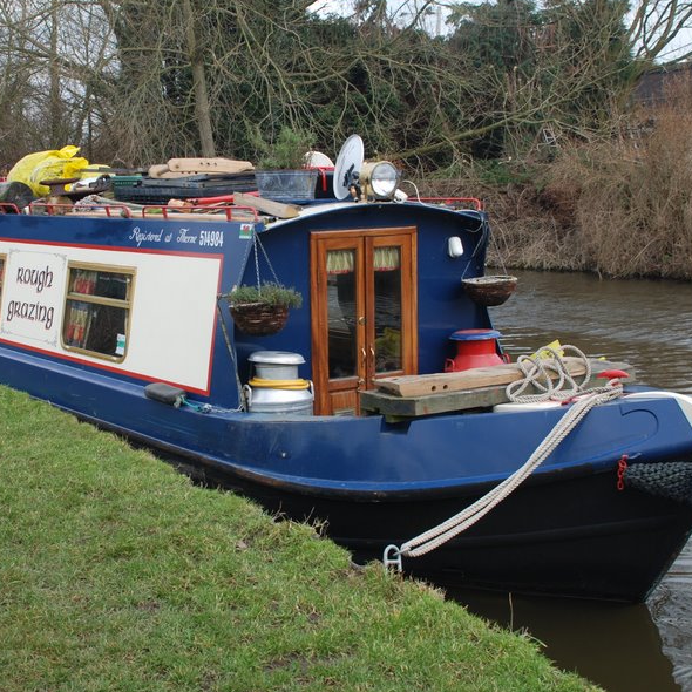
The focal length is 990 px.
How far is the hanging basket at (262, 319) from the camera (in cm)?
568.0
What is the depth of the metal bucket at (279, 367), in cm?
608.6
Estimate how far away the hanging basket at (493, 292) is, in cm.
677.9
